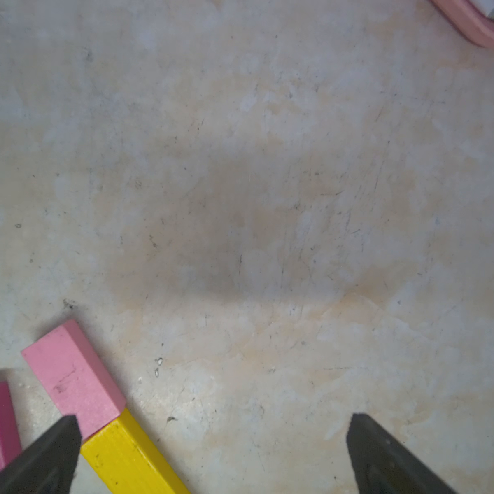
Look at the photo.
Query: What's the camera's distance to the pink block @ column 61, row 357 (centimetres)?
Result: 15.4 centimetres
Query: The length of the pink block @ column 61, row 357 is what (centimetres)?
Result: 5.8 centimetres
